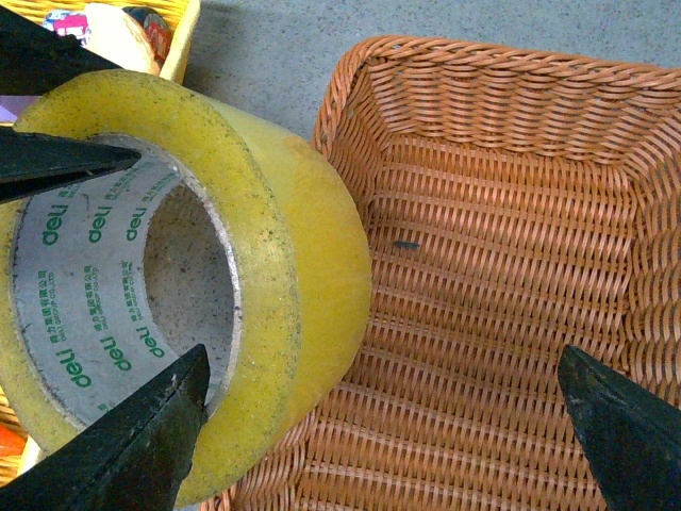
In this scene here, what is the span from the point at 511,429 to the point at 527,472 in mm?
23

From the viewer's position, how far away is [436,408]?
9.71 inches

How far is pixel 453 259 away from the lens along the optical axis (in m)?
0.270

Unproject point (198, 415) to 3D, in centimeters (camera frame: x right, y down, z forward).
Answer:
(-3.1, 3.4, 9.2)

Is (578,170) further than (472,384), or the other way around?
(578,170)

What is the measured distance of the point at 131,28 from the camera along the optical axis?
0.271 m

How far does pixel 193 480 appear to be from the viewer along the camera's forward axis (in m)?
0.100

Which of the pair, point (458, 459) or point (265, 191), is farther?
point (458, 459)

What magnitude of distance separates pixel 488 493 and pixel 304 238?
0.209 meters

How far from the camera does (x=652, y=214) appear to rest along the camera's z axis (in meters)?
0.258

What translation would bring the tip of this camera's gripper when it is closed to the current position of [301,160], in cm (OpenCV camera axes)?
(-1.8, -4.9, 1.2)

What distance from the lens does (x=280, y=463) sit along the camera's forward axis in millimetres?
229

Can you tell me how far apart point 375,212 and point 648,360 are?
0.179m

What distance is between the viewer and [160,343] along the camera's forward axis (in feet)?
0.520

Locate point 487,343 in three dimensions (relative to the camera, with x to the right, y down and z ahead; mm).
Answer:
(88, 50, 253)

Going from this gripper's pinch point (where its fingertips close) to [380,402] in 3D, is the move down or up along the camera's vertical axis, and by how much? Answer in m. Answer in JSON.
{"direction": "down", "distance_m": 0.061}

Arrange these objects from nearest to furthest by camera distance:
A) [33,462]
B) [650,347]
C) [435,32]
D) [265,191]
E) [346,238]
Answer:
[265,191] → [346,238] → [33,462] → [650,347] → [435,32]

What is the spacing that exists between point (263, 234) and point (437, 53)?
0.703 feet

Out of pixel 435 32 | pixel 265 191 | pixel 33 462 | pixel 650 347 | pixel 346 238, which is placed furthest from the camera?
pixel 435 32

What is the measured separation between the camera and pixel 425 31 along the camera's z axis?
33.9cm

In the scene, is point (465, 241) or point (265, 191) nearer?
point (265, 191)

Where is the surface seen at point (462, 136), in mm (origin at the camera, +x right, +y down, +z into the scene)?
(84, -86, 292)

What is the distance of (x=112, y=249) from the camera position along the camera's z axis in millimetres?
148

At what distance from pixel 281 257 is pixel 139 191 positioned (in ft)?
0.253

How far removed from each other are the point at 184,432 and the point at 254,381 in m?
0.017

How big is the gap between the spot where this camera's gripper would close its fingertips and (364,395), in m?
0.160

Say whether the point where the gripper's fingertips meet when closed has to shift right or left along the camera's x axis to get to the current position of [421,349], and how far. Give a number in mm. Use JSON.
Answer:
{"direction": "right", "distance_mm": 41}
